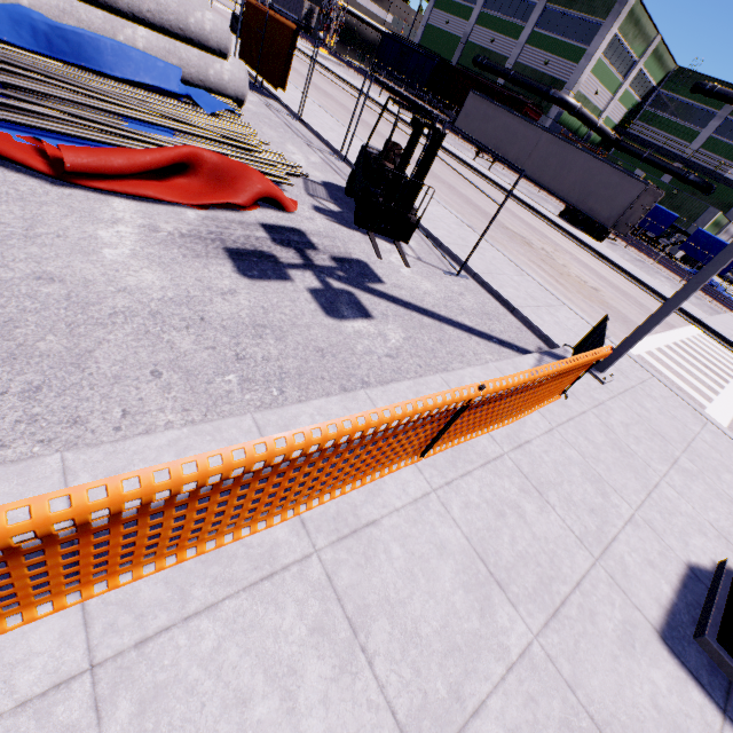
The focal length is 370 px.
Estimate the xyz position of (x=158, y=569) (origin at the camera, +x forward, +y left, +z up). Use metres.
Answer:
(2.10, 1.19, -1.16)

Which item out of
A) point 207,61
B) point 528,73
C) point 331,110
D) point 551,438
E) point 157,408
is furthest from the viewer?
point 528,73

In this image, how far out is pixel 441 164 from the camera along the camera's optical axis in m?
20.2

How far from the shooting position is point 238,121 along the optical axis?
8758mm

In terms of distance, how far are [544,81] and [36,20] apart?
45415 millimetres

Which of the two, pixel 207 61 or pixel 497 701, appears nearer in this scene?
pixel 497 701

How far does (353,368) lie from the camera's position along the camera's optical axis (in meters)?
4.35

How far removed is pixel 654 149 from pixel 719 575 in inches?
2255

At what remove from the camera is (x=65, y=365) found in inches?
115

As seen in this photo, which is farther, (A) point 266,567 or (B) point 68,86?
(B) point 68,86

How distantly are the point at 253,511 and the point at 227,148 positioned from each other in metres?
7.68

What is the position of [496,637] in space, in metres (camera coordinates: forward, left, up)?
(2.61, -0.93, -1.93)

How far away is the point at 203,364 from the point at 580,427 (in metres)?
4.97

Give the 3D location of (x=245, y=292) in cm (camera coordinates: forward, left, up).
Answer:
(456, 150, 92)

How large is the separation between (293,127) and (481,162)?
83.5 feet

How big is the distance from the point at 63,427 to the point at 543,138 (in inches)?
1156

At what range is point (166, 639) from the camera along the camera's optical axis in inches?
75.3

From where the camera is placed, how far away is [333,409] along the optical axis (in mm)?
3549

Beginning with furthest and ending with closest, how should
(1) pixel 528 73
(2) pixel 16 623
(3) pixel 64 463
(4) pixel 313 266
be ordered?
1. (1) pixel 528 73
2. (4) pixel 313 266
3. (3) pixel 64 463
4. (2) pixel 16 623

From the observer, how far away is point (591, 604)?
10.3 feet

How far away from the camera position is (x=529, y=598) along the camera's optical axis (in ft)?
9.64

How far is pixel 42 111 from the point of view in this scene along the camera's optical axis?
16.9 ft
